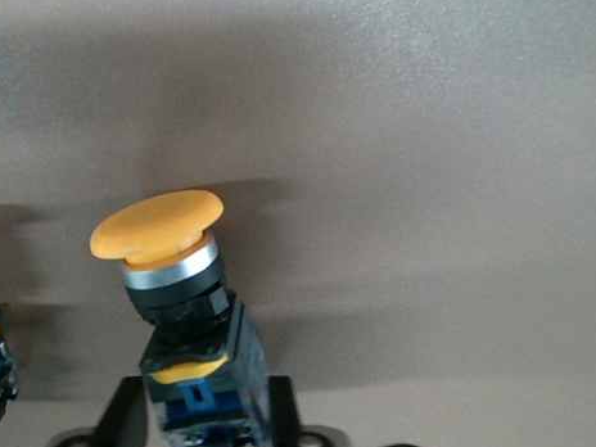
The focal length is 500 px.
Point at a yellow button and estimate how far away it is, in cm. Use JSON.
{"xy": [159, 226], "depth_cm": 13.9}
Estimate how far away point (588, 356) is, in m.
0.18
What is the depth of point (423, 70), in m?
0.15
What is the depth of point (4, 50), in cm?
15.1
